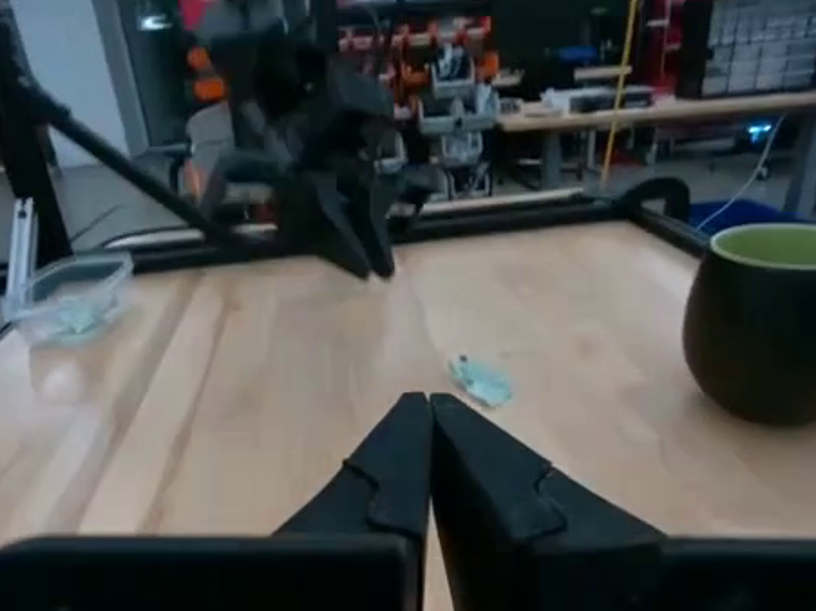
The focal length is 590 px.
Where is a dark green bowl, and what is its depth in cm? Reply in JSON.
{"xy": [789, 302], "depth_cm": 31.4}
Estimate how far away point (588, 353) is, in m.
0.46
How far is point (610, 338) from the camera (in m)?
0.48
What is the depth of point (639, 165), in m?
3.44
